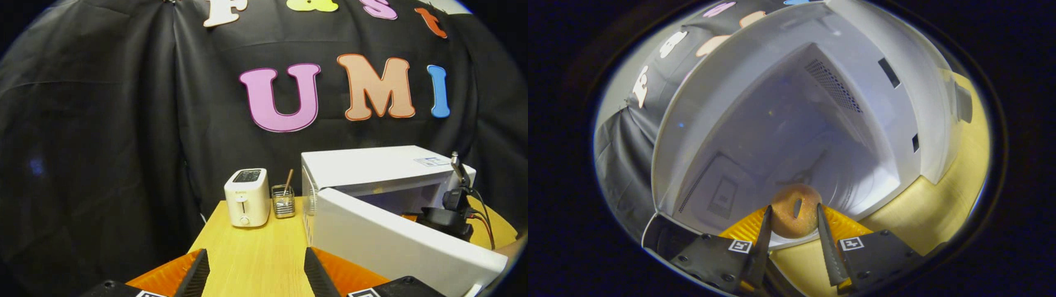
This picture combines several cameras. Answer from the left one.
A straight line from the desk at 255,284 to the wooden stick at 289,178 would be 16.3 inches long.
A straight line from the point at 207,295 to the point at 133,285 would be 13.0 inches long.
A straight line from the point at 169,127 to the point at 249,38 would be 20.8 inches long.
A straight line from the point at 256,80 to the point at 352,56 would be 15.8 inches long.
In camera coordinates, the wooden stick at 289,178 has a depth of 25.9 inches.
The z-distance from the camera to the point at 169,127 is 27.7 inches.
